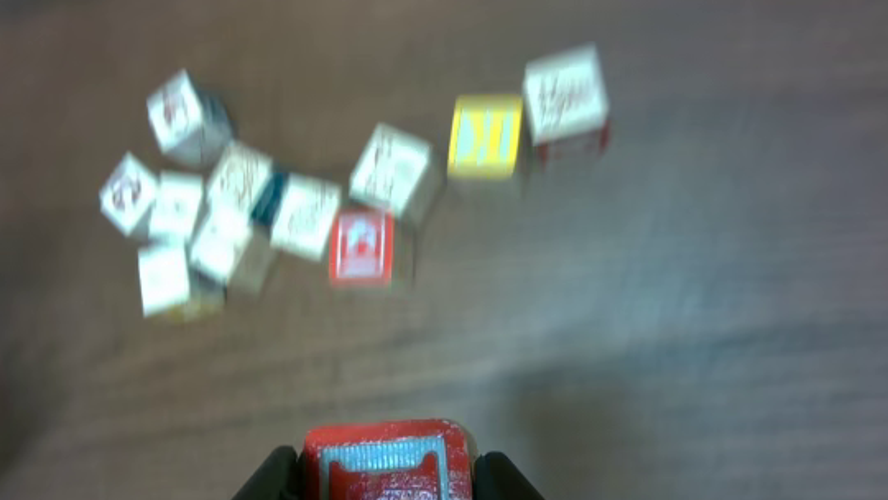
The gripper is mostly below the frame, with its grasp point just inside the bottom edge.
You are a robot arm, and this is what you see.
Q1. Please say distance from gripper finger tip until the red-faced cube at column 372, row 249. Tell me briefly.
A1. Approximately 14.8cm.

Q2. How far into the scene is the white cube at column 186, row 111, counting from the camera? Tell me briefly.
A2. Maybe 28.6cm.

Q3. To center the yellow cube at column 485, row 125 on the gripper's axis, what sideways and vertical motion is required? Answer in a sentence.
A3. It's 3.3cm to the right and 3.7cm up in the gripper's frame.

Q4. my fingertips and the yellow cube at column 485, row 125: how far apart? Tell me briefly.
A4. The yellow cube at column 485, row 125 is 17.1cm away.

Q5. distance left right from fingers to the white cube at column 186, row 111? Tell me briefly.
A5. My estimate is 12.0cm to the left.

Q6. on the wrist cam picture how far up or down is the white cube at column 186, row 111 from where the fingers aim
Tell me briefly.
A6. Offset is 3.6cm up.

